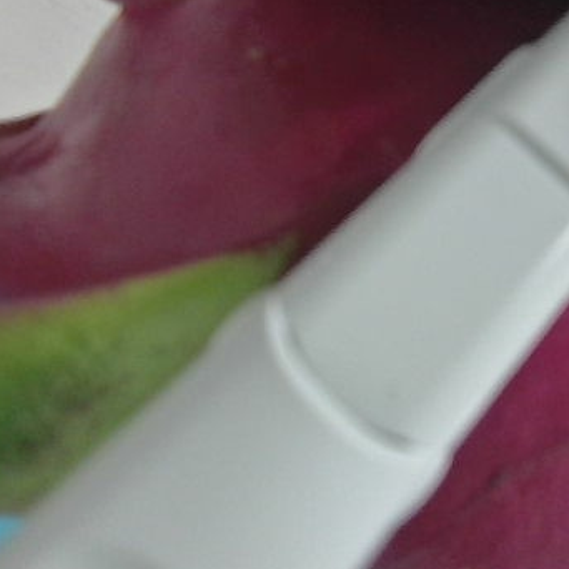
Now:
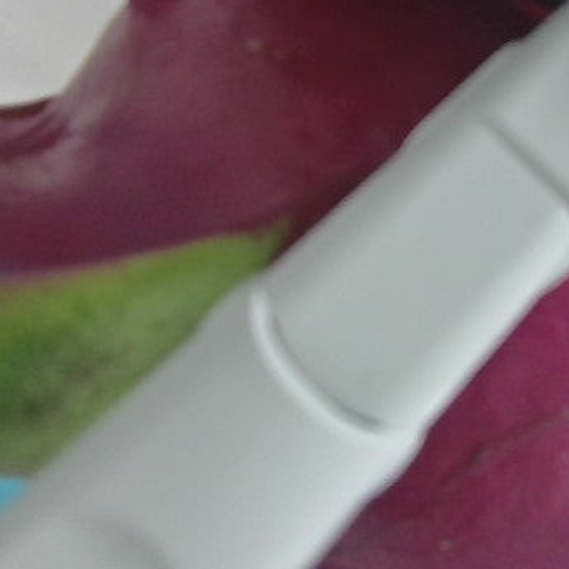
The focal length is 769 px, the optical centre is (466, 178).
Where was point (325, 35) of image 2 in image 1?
moved
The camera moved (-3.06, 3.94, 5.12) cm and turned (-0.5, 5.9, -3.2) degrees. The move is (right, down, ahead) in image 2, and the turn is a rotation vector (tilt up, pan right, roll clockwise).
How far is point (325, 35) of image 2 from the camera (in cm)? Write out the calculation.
Same point in image 1: it moved, so can't triangulate
Estimated depth ≈ 8.8 cm
